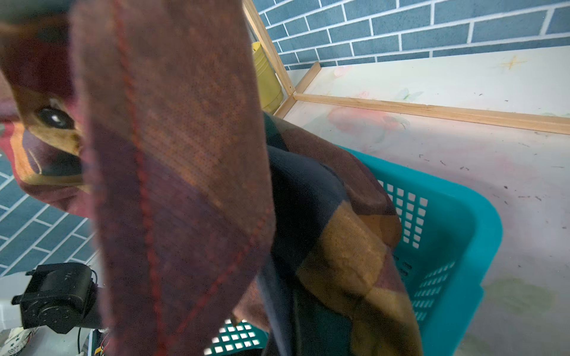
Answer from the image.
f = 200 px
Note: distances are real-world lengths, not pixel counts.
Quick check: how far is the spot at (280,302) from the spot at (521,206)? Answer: ~11.8 inches
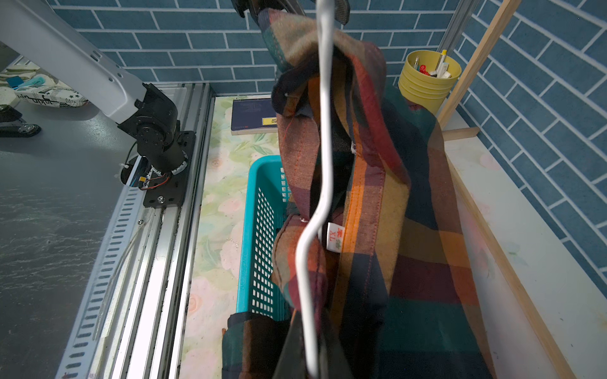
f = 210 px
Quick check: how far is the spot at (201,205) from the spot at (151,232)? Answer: ~3.8 inches
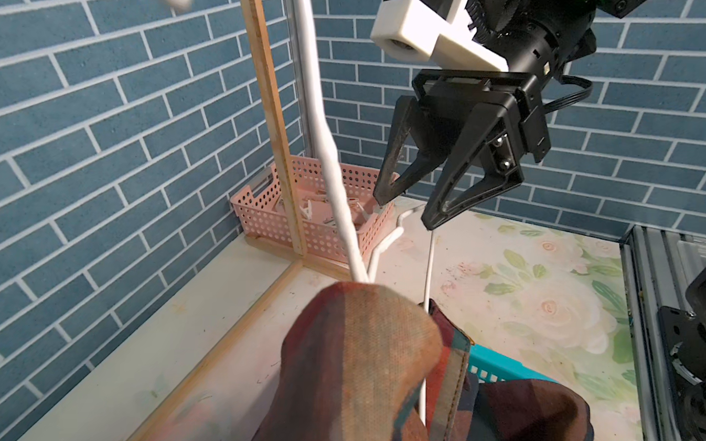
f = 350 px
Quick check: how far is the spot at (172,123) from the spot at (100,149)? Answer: ~4.5 inches
